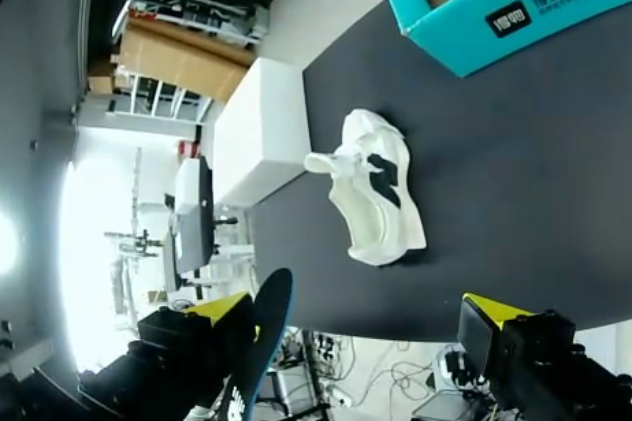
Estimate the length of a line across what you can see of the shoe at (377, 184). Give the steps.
Physical size ≈ 13.3 cm
Edge pixels: (335, 205), (406, 170)
Size in pixels = √((406 − 335)² + (205 − 170)²) = 79 px
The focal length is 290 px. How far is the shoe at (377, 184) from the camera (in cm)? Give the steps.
Depth = focal length × physical size / size in pixels = 290 × 13.3 / 79 = 48.8 cm
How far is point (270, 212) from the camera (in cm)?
85.4
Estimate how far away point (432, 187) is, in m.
0.459
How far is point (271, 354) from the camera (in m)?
0.299
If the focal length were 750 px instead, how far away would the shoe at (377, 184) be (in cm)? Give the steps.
Depth = focal length × physical size / size in pixels = 750 × 13.3 / 79 = 126.3 cm
